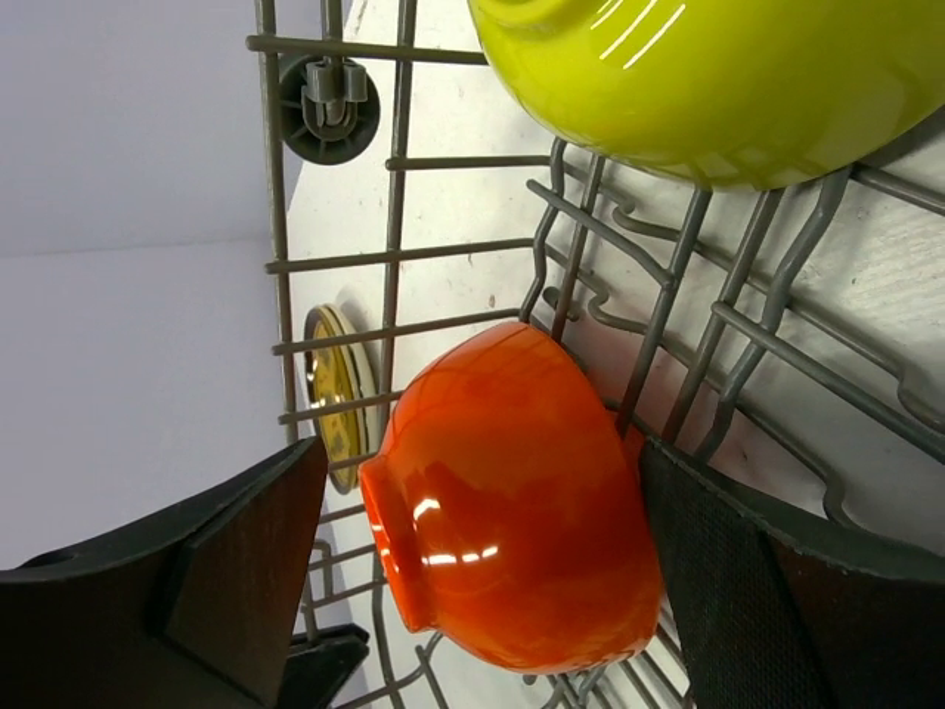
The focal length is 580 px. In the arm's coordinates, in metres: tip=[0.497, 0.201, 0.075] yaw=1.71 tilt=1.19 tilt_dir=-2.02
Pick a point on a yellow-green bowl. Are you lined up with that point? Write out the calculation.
Yellow-green bowl: pixel (759, 95)
Where the gripper would land if lowered vertically: (478, 433)
Error right in the picture ≈ 0.059 m
Error up in the picture ≈ 0.076 m
Picture right, in the arm's axes = (cos(yaw), sin(yaw)) = (cos(1.71), sin(1.71)) = (-0.139, 0.990)
Picture up, in the arm's axes = (-sin(yaw), cos(yaw)) = (-0.990, -0.139)
Move = error right × picture right + error up × picture up = 0.059 × (-0.139, 0.990) + 0.076 × (-0.990, -0.139) = (-0.083, 0.048) m
New position = tip + move = (0.497, 0.201) + (-0.083, 0.048) = (0.414, 0.249) m
Length of the move = √((-0.083)² + 0.048²) = 0.096 m
Lined up (within 0.02 m)? 0.096 ≥ 0.02, so no
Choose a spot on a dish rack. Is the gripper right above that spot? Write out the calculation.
Dish rack: pixel (628, 235)
Where the gripper would land if lowered vertically: (478, 433)
Error right in the picture ≈ -0.010 m (measured parallel to the ground, though from here the point appears right of the landing spot)
Error up in the picture ≈ 0.047 m
Picture right, in the arm's axes = (cos(yaw), sin(yaw)) = (cos(1.71), sin(1.71)) = (-0.139, 0.990)
Picture up, in the arm's axes = (-sin(yaw), cos(yaw)) = (-0.990, -0.139)
Move = error right × picture right + error up × picture up = -0.010 × (-0.139, 0.990) + 0.047 × (-0.990, -0.139) = (-0.045, -0.016) m
New position = tip + move = (0.497, 0.201) + (-0.045, -0.016) = (0.452, 0.185) m
Length of the move = √((-0.045)² + (-0.016)²) = 0.048 m
Lined up (within 0.02 m)? 0.048 ≥ 0.02, so no
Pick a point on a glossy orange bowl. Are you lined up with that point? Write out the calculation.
Glossy orange bowl: pixel (499, 486)
Where the gripper would land if lowered vertically: (478, 433)
Error right in the picture ≈ 0.021 m
Error up in the picture ≈ -0.003 m
Picture right, in the arm's axes = (cos(yaw), sin(yaw)) = (cos(1.71), sin(1.71)) = (-0.139, 0.990)
Picture up, in the arm's axes = (-sin(yaw), cos(yaw)) = (-0.990, -0.139)
Move = error right × picture right + error up × picture up = 0.021 × (-0.139, 0.990) + (-0.003) × (-0.990, -0.139) = (0.000, 0.021) m
New position = tip + move = (0.497, 0.201) + (0.000, 0.021) = (0.497, 0.222) m
Length of the move = √(0.000² + 0.021²) = 0.021 m
Lined up (within 0.02 m)? 0.021 ≥ 0.02, so no
